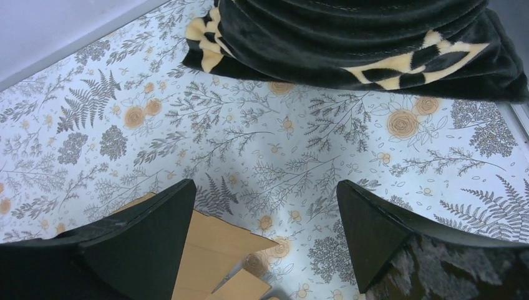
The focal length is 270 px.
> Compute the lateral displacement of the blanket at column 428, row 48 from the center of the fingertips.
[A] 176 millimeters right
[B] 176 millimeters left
A
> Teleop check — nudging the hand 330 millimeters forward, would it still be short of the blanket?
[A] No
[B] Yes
A
